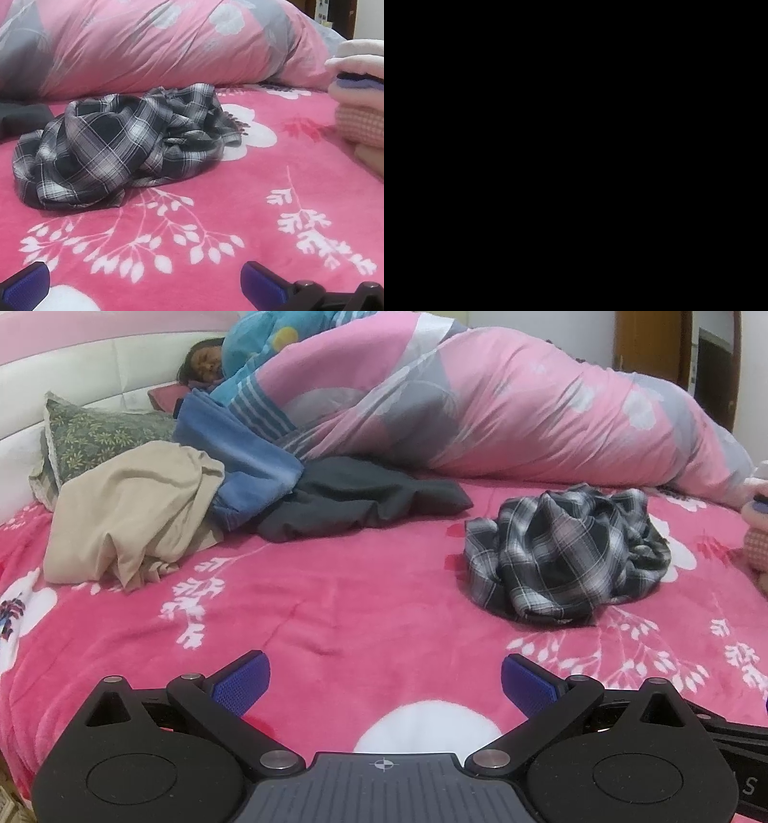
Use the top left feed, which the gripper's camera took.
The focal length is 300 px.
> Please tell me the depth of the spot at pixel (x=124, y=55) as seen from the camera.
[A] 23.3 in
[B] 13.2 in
[A] 23.3 in
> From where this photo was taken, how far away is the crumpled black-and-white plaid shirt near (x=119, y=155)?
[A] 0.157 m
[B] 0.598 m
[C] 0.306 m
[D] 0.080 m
[C] 0.306 m
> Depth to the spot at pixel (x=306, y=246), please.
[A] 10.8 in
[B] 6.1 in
[A] 10.8 in
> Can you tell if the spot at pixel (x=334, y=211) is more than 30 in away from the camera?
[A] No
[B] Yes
[A] No
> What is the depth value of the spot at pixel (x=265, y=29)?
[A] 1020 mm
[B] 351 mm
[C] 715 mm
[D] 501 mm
[C] 715 mm
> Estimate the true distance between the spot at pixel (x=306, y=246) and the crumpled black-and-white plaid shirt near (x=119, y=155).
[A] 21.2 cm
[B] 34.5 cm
[A] 21.2 cm
